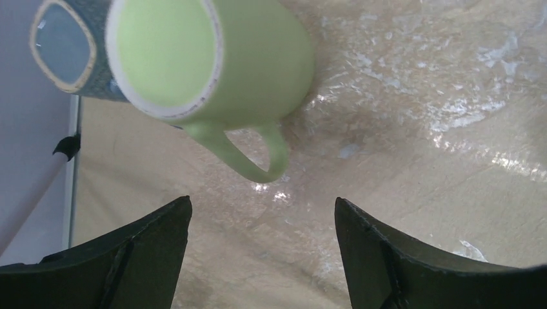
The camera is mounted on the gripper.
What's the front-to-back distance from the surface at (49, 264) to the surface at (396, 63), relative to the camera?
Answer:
Approximately 0.108m.
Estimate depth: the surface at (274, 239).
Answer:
Approximately 0.232m.
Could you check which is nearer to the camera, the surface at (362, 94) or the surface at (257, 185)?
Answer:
The surface at (362, 94).
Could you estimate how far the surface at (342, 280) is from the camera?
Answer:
Approximately 0.220m.
